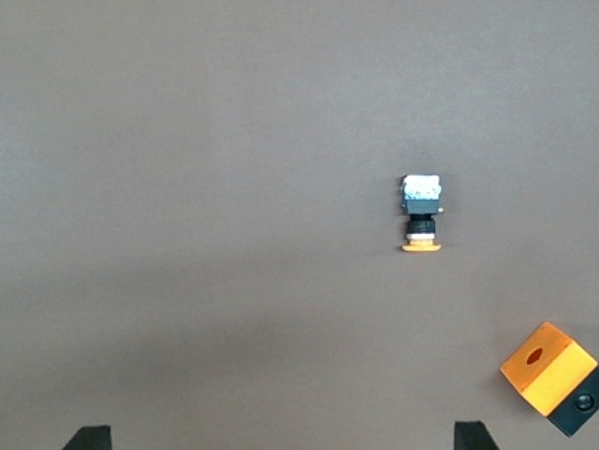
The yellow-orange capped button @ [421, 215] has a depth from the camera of 58 centimetres.
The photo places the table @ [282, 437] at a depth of 63 centimetres.
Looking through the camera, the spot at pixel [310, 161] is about 60 centimetres away.
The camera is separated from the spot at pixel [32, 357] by 64 centimetres.
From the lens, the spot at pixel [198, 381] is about 63 centimetres away.
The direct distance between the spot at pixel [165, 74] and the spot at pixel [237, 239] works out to 18 centimetres.
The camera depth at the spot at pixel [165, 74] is 60 centimetres.
